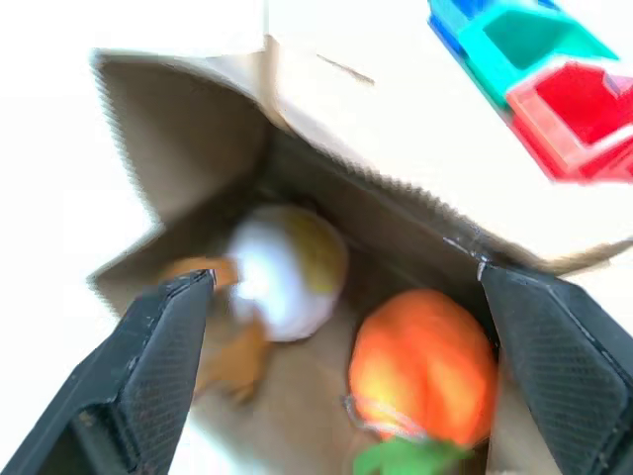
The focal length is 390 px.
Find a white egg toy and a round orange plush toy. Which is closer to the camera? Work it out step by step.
White egg toy: at (289, 252), depth ≈ 17.9 cm
Round orange plush toy: at (422, 360), depth ≈ 15.5 cm
Comparison: 15.5 < 17.9
Closer to the camera: round orange plush toy
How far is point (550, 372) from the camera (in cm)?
7.1
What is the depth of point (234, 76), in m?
0.086
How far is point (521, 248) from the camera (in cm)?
8.8
